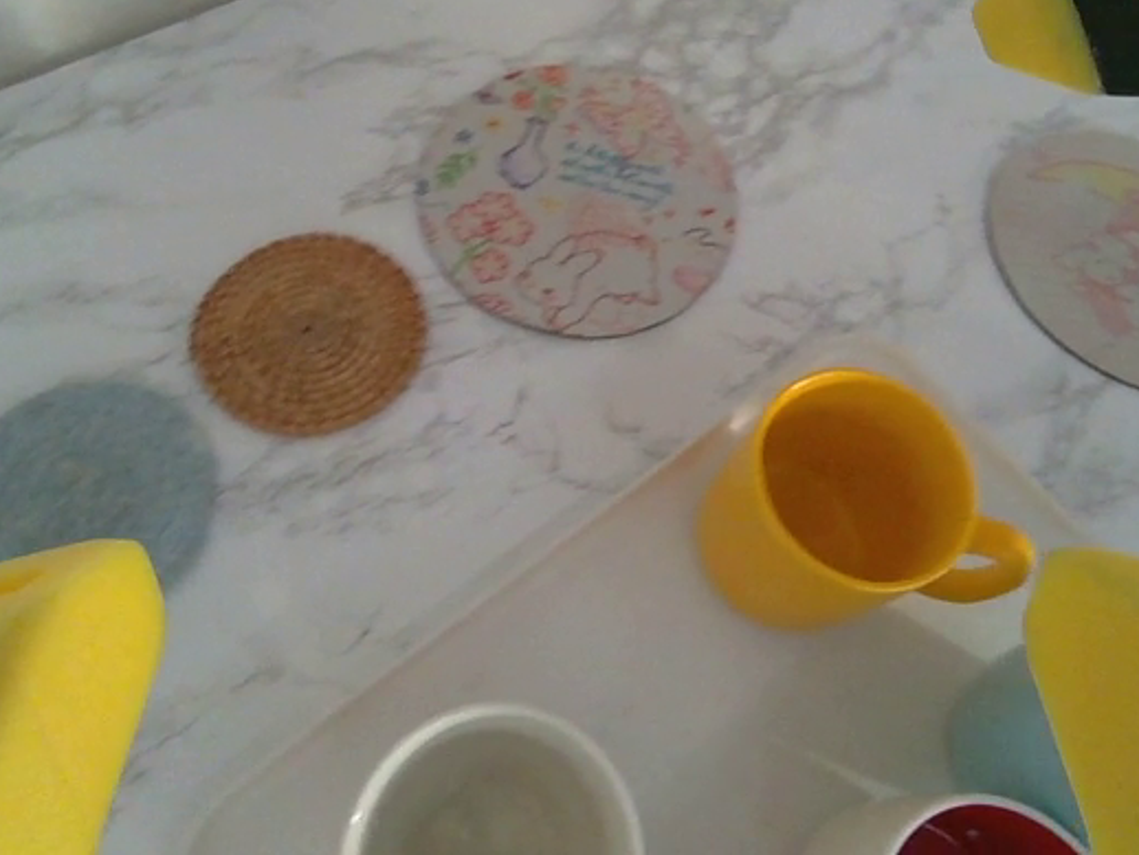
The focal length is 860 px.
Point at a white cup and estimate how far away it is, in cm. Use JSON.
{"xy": [493, 801], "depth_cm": 32.0}
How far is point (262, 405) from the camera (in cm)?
38.7
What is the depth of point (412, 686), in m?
0.338
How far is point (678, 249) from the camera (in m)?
0.457
